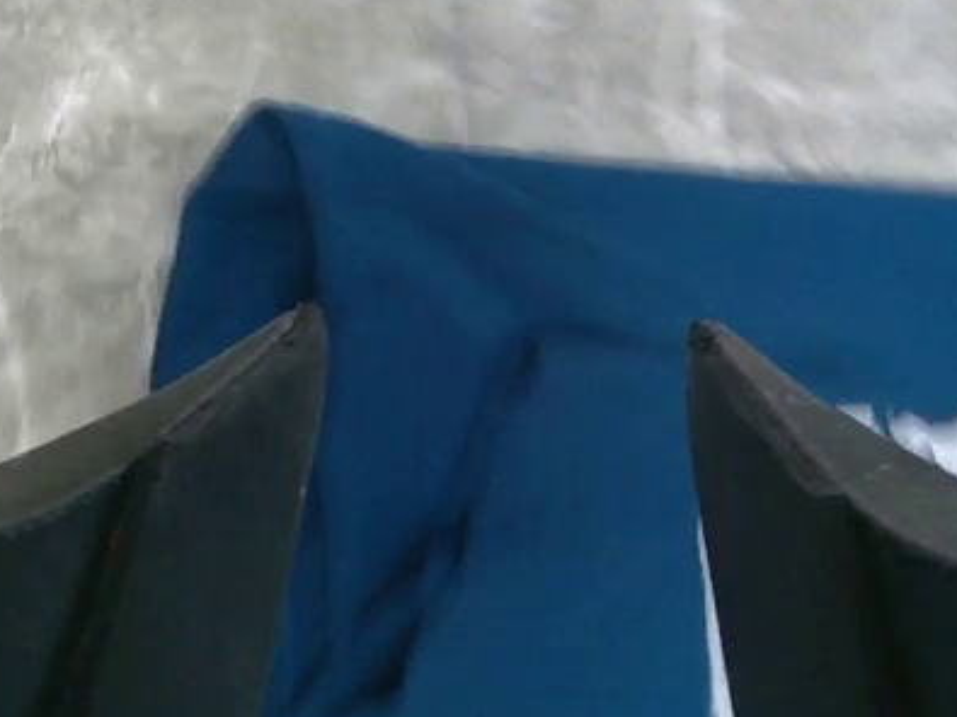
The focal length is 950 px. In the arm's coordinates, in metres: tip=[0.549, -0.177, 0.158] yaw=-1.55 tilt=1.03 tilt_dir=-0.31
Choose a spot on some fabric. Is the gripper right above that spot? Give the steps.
Fabric: pixel (493, 638)
Going straight down, the gripper lands at: (297, 315)
Offset right in the image ≈ 0.056 m
Offset up in the image ≈ -0.093 m
Image right, in the arm's axes = (cos(yaw), sin(yaw)) = (cos(-1.55), sin(-1.55)) = (0.021, -1.000)
Image up, in the arm's axes = (-sin(yaw), cos(yaw)) = (1.000, 0.021)
Move = offset right × image right + offset up × image up = 0.056 × (0.021, -1.000) + (-0.093) × (1.000, 0.021) = (-0.092, -0.058) m
Target = tip + move = (0.549, -0.177) + (-0.092, -0.058) = (0.457, -0.235) m
Distance to move = √((-0.092)² + (-0.058)²) = 0.109 m
Lined up (within 0.02 m)? 0.109 ≥ 0.02, so no
